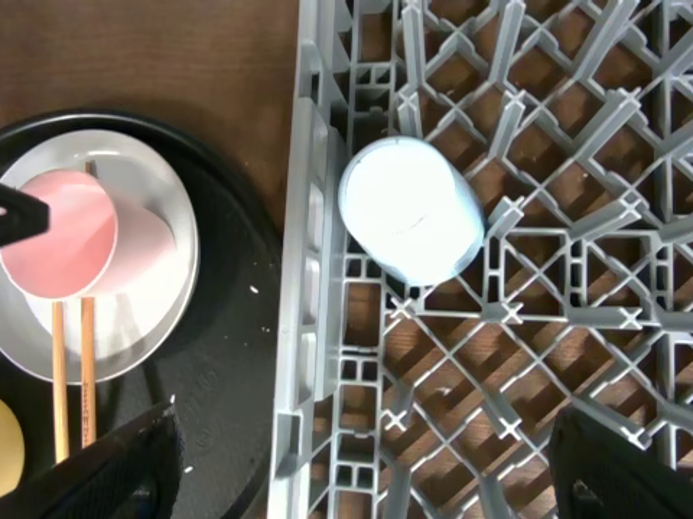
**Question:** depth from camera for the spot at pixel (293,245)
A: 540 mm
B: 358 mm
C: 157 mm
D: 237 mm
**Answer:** D

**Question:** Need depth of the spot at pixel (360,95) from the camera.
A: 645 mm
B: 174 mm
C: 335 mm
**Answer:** C

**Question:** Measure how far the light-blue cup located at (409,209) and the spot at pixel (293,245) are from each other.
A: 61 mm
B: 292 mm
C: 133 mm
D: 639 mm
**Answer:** A

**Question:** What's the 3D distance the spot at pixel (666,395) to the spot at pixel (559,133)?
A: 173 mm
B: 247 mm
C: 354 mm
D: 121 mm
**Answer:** A

